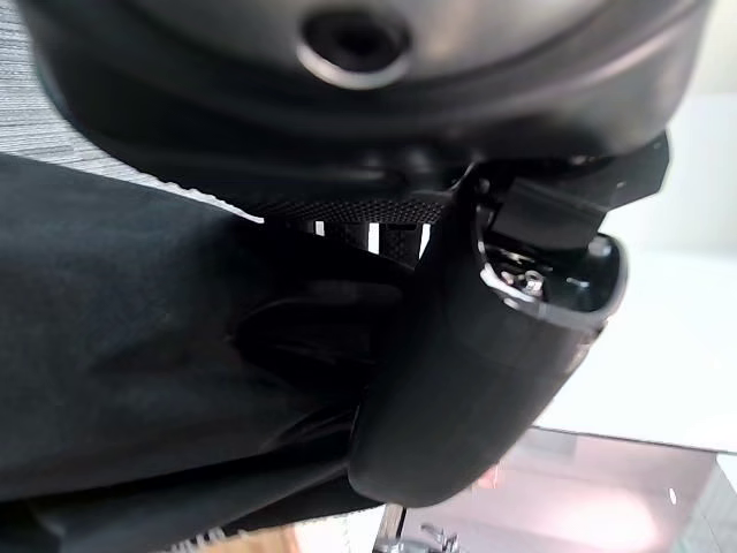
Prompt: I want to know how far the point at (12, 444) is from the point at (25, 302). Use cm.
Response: 2.9

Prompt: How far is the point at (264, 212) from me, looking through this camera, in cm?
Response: 8.5

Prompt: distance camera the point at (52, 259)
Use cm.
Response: 8.0

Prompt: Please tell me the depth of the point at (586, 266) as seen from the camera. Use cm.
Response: 6.3

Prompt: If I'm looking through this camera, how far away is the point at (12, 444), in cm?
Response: 6.9

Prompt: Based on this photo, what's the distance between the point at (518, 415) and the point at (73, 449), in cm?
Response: 9.3

